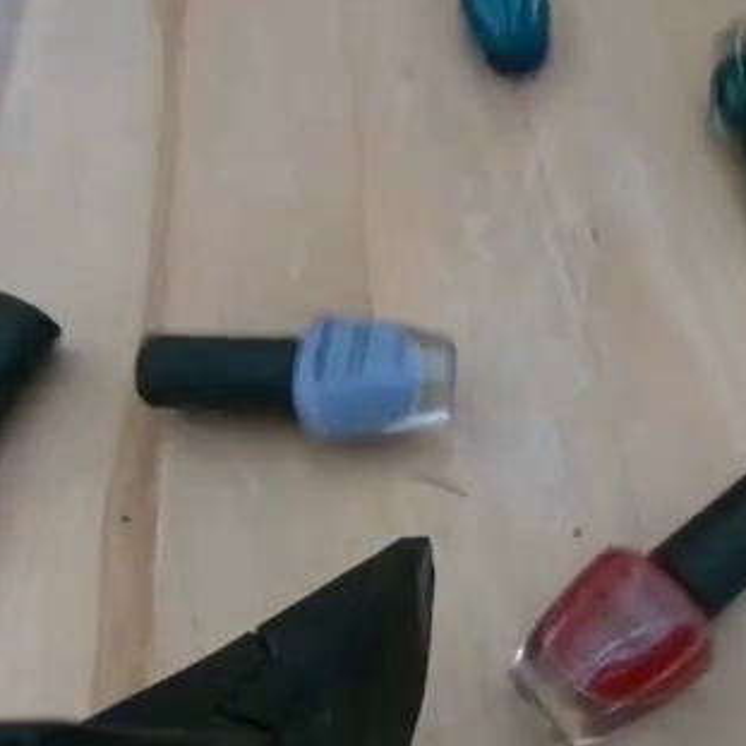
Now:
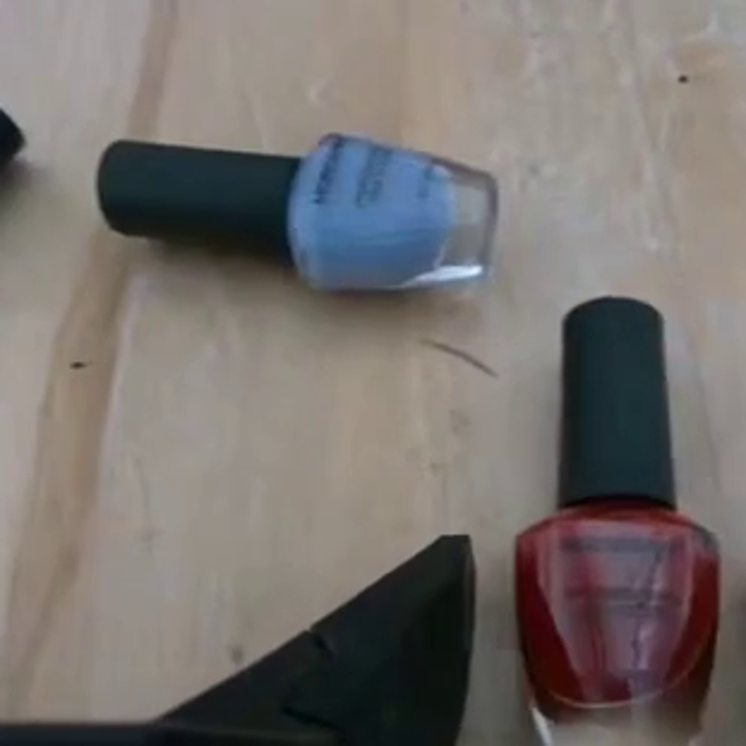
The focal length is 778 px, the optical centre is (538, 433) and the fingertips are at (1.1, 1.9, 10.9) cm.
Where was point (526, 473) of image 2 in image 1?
[499, 572]
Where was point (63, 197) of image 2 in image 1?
[100, 383]
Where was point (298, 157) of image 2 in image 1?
[297, 337]
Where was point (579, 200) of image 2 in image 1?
[520, 344]
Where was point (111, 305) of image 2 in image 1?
[148, 466]
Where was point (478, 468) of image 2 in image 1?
[462, 572]
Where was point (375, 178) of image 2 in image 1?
[360, 351]
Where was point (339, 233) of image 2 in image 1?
[335, 397]
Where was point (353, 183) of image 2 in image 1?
[344, 357]
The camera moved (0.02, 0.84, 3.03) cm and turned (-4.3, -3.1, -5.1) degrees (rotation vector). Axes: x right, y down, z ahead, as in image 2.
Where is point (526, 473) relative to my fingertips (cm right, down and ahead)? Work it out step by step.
Same point in image 1: (499, 572)
Lens distortion: small
Corrected for the turn = (499, 572) rotated by (4.3, 3.1, 5.1) degrees = (532, 510)
Shift in y = 510 - 473 = 37 px
Pixels from centre = 510 - 433 = 77 px
Depth = (focal length * move down - pixels from centre * move ahead) / shift = (778 * 0.84 - 77 * 3.03) / 37 = (653.52 - 233.31) / 37 = 420.21 / 37 = 11.4 cm
Right of the camera = (x - centre x) * depth / focal length = (526 - 538) * 11.4 / 778 = -0.2 cm
Down from the camera = (y - centre y) * depth / focal length = (473 - 433) * 11.4 / 778 = 0.6 cm
From the fingertips = (right, down, depth) - fingertips = (-0.2, 0.6, 11.4) - (1.1, 1.9, 10.9) = (-1.3, -1.3, 0.5) cm
Would the fingertips close on that exact spot? maybe
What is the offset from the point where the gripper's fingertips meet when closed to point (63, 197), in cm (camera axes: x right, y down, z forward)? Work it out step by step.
Same point in image 1: (100, 383)
Lens distortion: small
Corrected for the turn = (100, 383) rotated by (4.3, 3.1, 5.1) degrees = (159, 290)
Shift in x = 159 - 63 = 96 px
Pixels from centre = 159 - 538 = -379 px
Depth = (focal length * move right - pixels from centre * move ahead) / shift = (778 * 0.02 - (-379) * 3.03) / 96 = (15.56 - (-1148.37)) / 96 = 1163.93 / 96 = 12.1 cm
Right of the camera = (x - centre x) * depth / focal length = (63 - 538) * 12.1 / 778 = -7.4 cm
Down from the camera = (y - centre y) * depth / focal length = (197 - 433) * 12.1 / 778 = -3.7 cm
From the fingertips = (right, down, depth) - fingertips = (-7.4, -3.7, 12.1) - (1.1, 1.9, 10.9) = (-8.5, -5.6, 1.2) cm
Would the fingertips close on that exact spot? no
